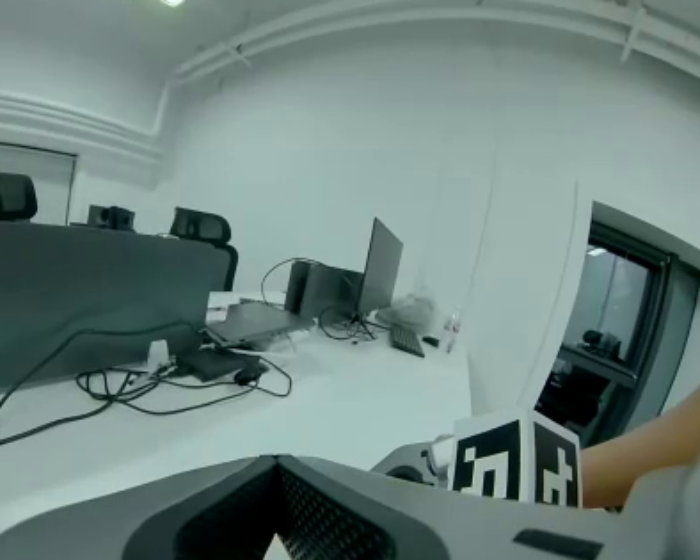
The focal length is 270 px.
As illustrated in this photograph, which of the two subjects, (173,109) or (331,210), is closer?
(331,210)

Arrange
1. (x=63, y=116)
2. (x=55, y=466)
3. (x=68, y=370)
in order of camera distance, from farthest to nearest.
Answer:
(x=63, y=116) > (x=68, y=370) > (x=55, y=466)

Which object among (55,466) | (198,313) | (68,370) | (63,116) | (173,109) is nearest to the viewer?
(55,466)

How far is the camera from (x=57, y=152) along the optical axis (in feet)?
5.721

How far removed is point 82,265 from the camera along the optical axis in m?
0.269

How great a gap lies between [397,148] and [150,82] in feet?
9.799

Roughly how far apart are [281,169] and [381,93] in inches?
39.52

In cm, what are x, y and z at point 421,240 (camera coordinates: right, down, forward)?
(47.1, -25.7, 181.4)

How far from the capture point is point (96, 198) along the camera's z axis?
2240mm

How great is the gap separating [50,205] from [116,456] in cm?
353.6

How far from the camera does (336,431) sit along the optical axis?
422mm

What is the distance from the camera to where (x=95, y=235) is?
280 mm

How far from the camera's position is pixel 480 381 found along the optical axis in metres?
1.610

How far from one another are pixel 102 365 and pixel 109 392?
0.063m

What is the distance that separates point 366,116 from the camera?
197.8 cm

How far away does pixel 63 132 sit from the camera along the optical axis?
5.500ft

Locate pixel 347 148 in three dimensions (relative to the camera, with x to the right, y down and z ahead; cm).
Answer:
(1.4, -100.7, 202.9)

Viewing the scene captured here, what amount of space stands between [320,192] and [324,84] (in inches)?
39.40

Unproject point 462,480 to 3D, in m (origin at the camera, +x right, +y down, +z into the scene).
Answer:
(0.078, 0.120, 0.142)

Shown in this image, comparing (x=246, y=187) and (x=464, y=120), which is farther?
(x=246, y=187)

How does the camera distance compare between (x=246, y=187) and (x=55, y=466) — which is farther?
(x=246, y=187)

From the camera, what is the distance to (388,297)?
1518 millimetres

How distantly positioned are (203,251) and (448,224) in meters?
1.600
